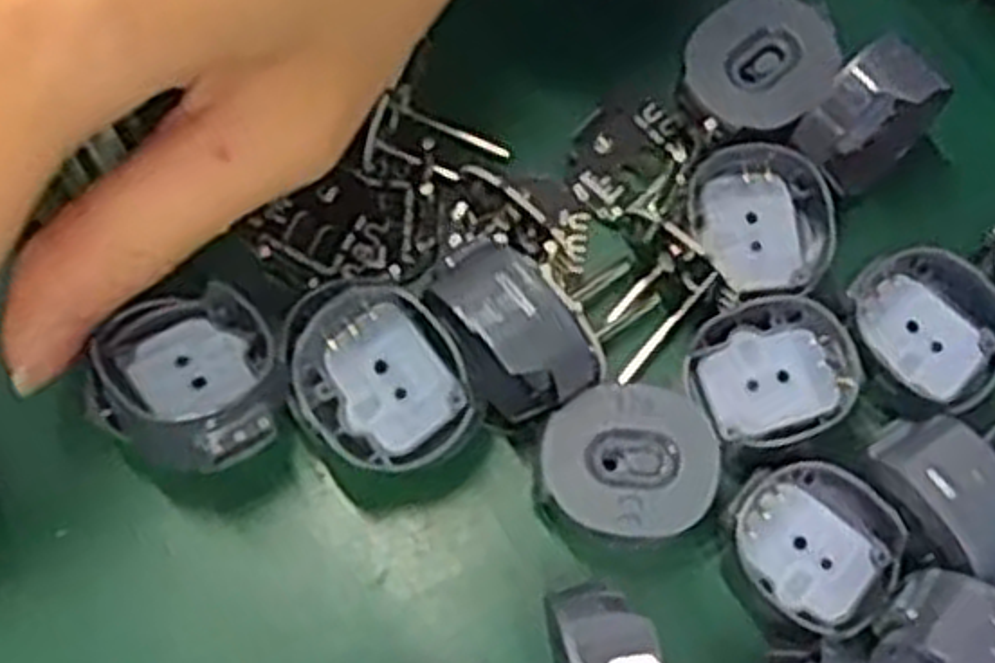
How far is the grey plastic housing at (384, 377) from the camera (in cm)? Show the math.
Opposite edges: (290, 402), (477, 402)
Physical size ~ 3.0 cm
Apparent size = 477 - 290 = 187 px
Focal length ~ 1270 px
Depth = focal length * physical size / apparent size = 1270 * 3.0 / 187 = 20.4 cm
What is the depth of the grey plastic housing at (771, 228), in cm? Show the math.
Opposite edges: (762, 142), (762, 294)
Physical size ~ 2.6 cm
Apparent size = 294 - 142 = 152 px
Depth = focal length * physical size / apparent size = 1270 * 2.6 / 152 = 21.7 cm
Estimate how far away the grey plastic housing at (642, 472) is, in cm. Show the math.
Opposite edges: (537, 462), (723, 462)
Physical size ~ 3.0 cm
Apparent size = 723 - 537 = 186 px
Depth = focal length * physical size / apparent size = 1270 * 3.0 / 186 = 20.5 cm
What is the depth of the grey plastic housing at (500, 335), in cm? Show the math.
Opposite edges: (462, 247), (560, 407)
Physical size ~ 3.0 cm
Apparent size = sqrt((560 - 462)**2 + (407 - 247)**2) = 188 px
Depth = focal length * physical size / apparent size = 1270 * 3.0 / 188 = 20.3 cm
